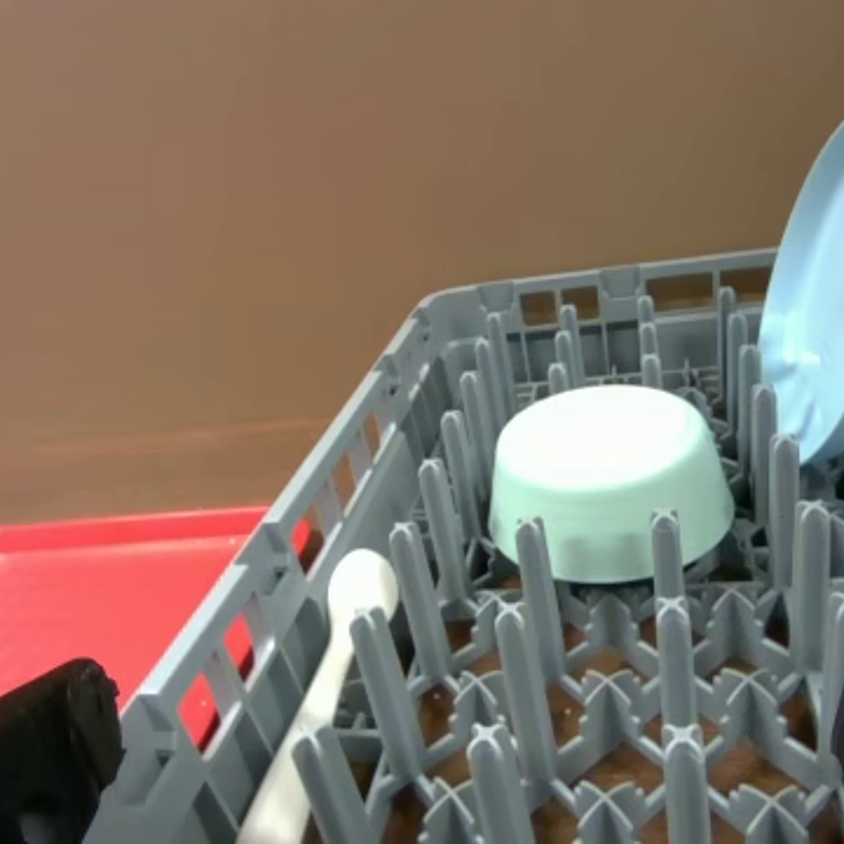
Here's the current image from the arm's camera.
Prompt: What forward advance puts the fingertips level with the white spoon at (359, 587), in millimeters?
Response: Close to 218 mm.

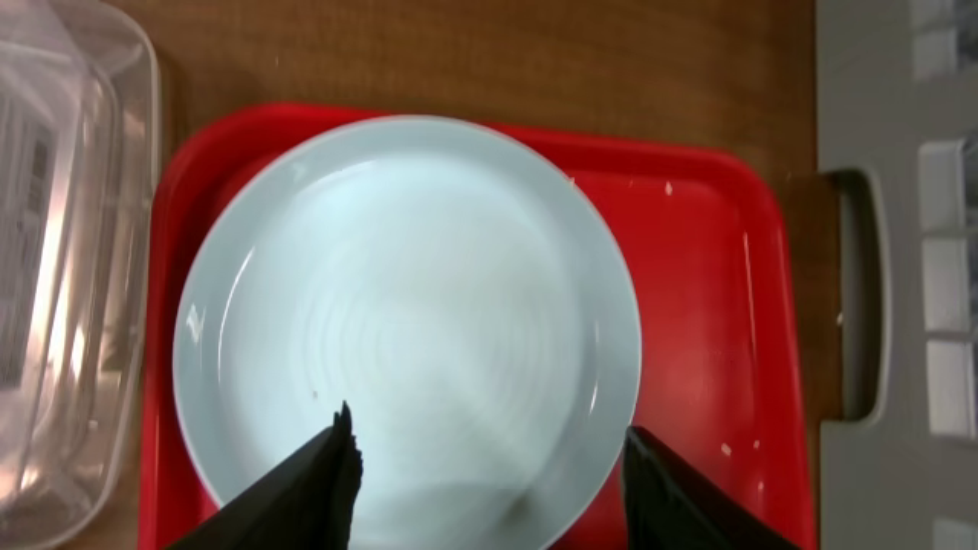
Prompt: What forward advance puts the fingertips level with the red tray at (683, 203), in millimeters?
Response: Close to 189 mm.

